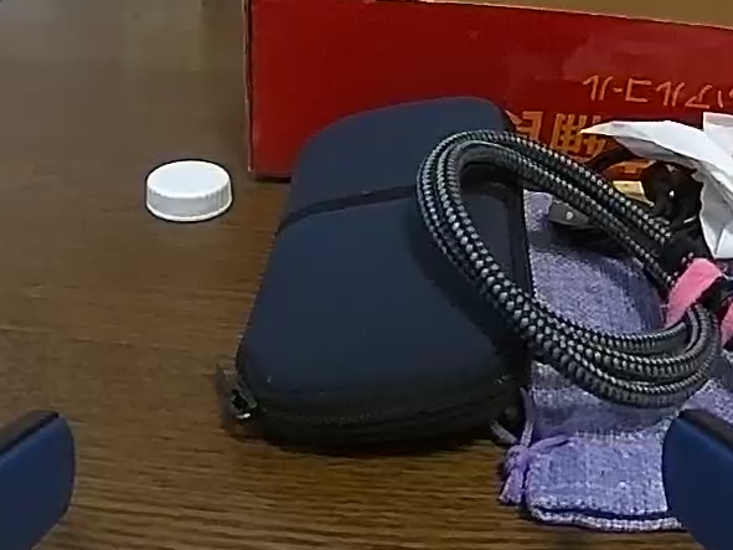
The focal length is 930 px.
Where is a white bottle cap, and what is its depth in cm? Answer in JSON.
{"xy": [187, 190], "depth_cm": 31.6}
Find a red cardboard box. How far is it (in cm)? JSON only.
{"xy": [579, 27], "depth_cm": 30.8}
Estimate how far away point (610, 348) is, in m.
0.197
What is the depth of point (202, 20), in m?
0.549
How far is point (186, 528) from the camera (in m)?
0.190
